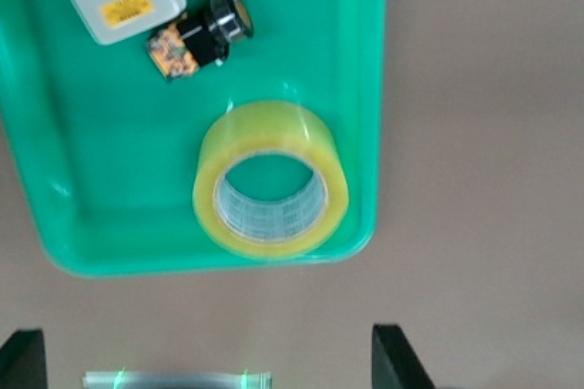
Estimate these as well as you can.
### Is the tape's width bigger than 230 mm? (Y/N)
N

### In the actual world, the green tray at (104,137) is how far from the tape at (285,228)?
156 mm

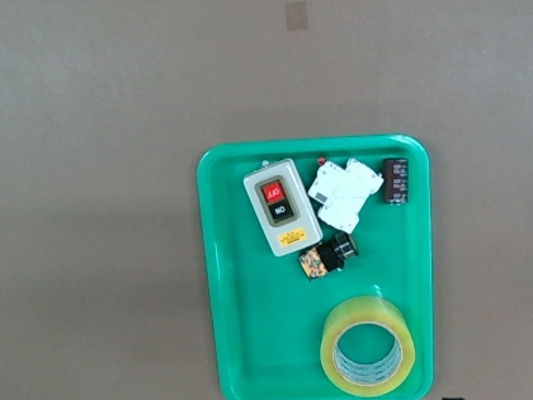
### In the actual world, the tape at (368,380) is how far from the green tray at (269,313)?
147 mm

